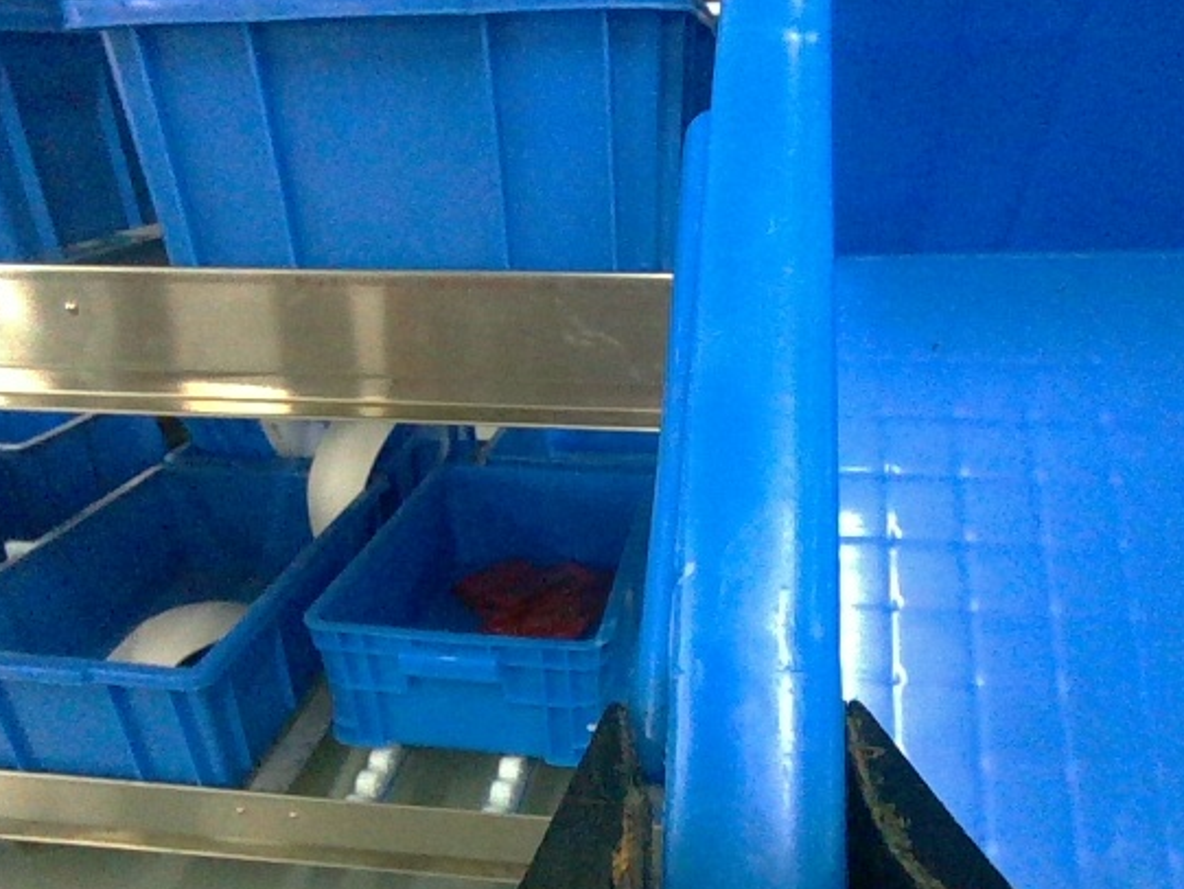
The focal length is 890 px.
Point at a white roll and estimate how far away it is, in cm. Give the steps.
Pixel: (349, 452)
Opposite edges: (316, 460), (363, 484)
Size in the image = √((363 - 316)² + (484 - 460)²) = 53 px
True size ≈ 7.5 cm
Depth = focal length × true size / size in the image = 890 × 7.5 / 53 = 125.9 cm
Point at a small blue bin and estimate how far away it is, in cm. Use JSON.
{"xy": [416, 677], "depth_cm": 92.7}
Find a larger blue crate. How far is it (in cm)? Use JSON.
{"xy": [33, 699], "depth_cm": 87.6}
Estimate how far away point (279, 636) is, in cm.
97.2
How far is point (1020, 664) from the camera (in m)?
0.235
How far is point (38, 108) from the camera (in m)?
0.626
